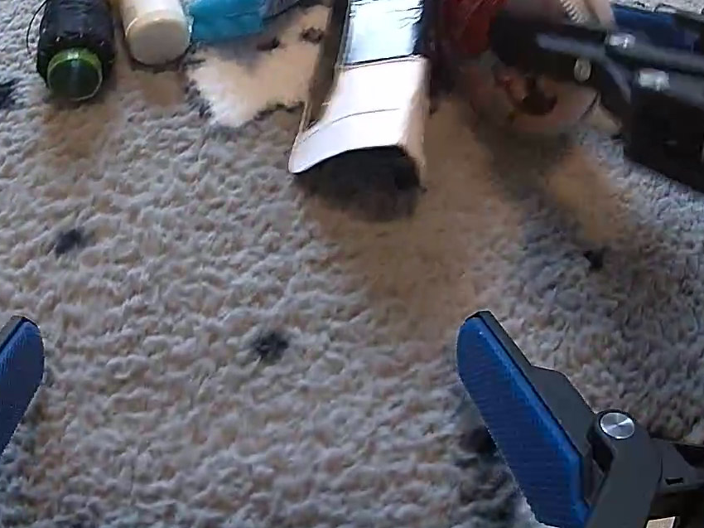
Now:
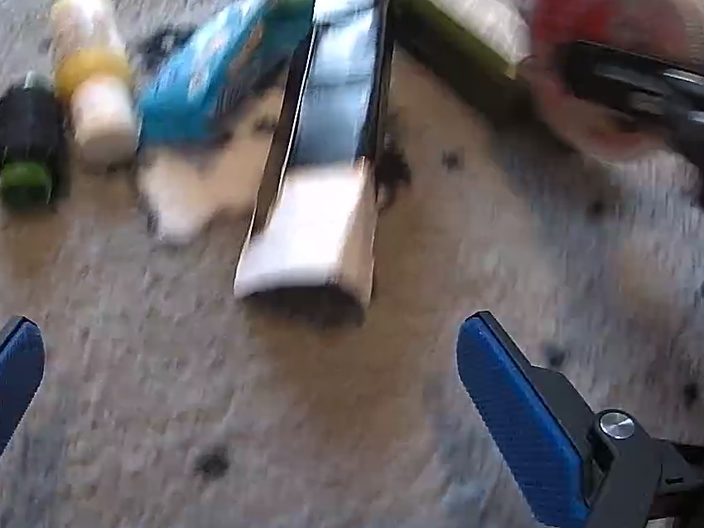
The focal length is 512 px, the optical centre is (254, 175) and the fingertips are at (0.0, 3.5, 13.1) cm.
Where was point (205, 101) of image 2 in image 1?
out of view
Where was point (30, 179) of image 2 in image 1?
[82, 65]
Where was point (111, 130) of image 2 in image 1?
[164, 25]
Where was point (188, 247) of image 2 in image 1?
[240, 135]
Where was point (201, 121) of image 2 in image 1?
[254, 18]
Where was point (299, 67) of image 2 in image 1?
out of view
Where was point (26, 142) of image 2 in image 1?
[79, 31]
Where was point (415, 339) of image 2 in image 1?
[465, 233]
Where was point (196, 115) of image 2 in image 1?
[249, 13]
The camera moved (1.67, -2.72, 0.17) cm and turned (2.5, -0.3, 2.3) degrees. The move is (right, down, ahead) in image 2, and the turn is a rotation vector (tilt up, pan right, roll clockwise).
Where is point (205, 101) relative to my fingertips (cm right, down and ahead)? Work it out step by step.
In image 1: out of view, so can't triangulate
Estimated depth ≈ 16.6 cm
Right of the camera = (x - centre x) * depth / focal length = (205 - 254) * 16.6 / 512 = -1.6 cm
Down from the camera = (y - centre y) * depth / focal length = (101 - 175) * 16.6 / 512 = -2.4 cm
From the fingertips = (right, down, depth) - fingertips = (-1.6, -2.4, 16.6) - (0.0, 3.5, 13.1) = (-1.6, -5.9, 3.5) cm
Would the fingertips close on that exact spot? no
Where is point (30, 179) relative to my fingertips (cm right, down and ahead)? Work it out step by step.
In image 1: (82, 65)
Lens distortion: large, but it has little effect on this depth
Corrected for the turn = (82, 65) rotated by (-2.5, 0.3, -2.3) degrees = (83, 95)
Shift in y = 95 - 179 = -84 px
Pixels from centre = 95 - 175 = -80 px
Depth = (focal length * move down - pixels from centre * move ahead) / shift = (512 * (-2.72) - (-80) * 0.17) / (-84) = (-1392.64 - (-13.6)) / (-84) = -1379.04 / (-84) = 16.4 cm
Right of the camera ≈ -7.7 cm
Down from the camera ≈ 0.1 cm
From the fingertips = (right, down, depth) - fingertips = (-7.7, 0.1, 16.4) - (0.0, 3.5, 13.1) = (-7.7, -3.4, 3.3) cm
Would the fingertips close on that exact spot? no
